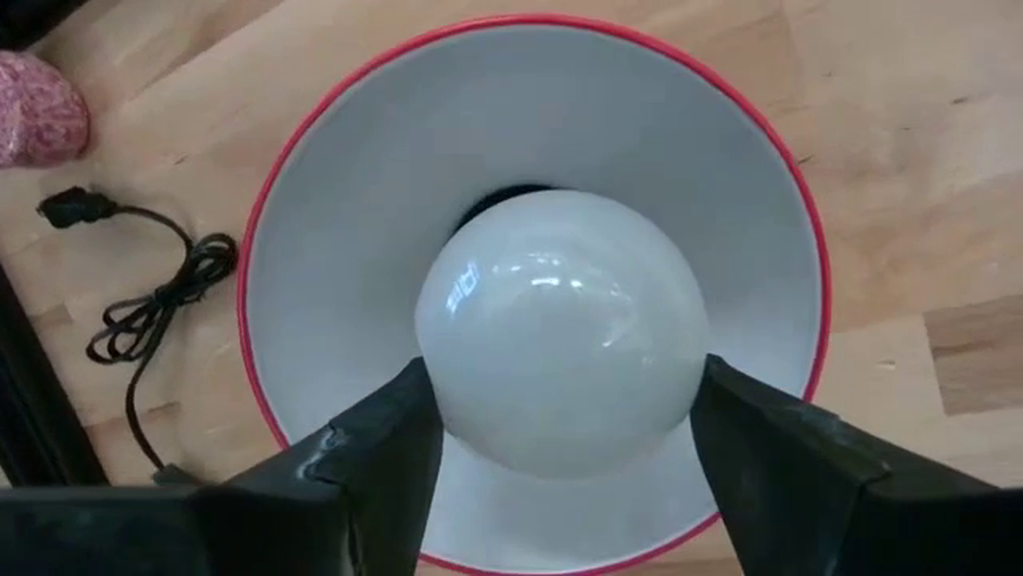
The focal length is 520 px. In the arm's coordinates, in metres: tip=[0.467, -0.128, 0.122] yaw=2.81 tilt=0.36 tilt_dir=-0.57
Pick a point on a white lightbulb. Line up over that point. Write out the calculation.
White lightbulb: pixel (563, 327)
Where the gripper would land: (569, 377)
Offset right in the image: about 0.003 m
Offset up in the image: about 0.017 m
Image right, in the arm's axes = (cos(yaw), sin(yaw)) = (cos(2.81), sin(2.81)) = (-0.946, 0.326)
Image up, in the arm's axes = (-sin(yaw), cos(yaw)) = (-0.326, -0.946)
Move = offset right * image right + offset up * image up = 0.003 * (-0.946, 0.326) + 0.017 * (-0.326, -0.946) = (-0.008, -0.015) m
Target = tip + move = (0.467, -0.128) + (-0.008, -0.015) = (0.459, -0.143) m
Distance to move = sqrt((-0.008)^2 + (-0.015)^2) = 0.017 m
Lined up before the move (within 0.02 m)? 0.017 < 0.02, so yes
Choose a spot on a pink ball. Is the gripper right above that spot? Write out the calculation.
Pink ball: pixel (39, 104)
Where the gripper would land: (569, 377)
Offset right in the image: about -0.331 m
Offset up in the image: about 0.067 m
Image right, in the arm's axes = (cos(yaw), sin(yaw)) = (cos(2.81), sin(2.81)) = (-0.946, 0.326)
Image up, in the arm's axes = (-sin(yaw), cos(yaw)) = (-0.326, -0.946)
Move = offset right * image right + offset up * image up = -0.331 * (-0.946, 0.326) + 0.067 * (-0.326, -0.946) = (0.291, -0.171) m
Target = tip + move = (0.467, -0.128) + (0.291, -0.171) = (0.758, -0.299) m
Distance to move = sqrt(0.291^2 + (-0.171)^2) = 0.338 m
Lined up (within 0.02 m)? 0.338 >= 0.02, so no
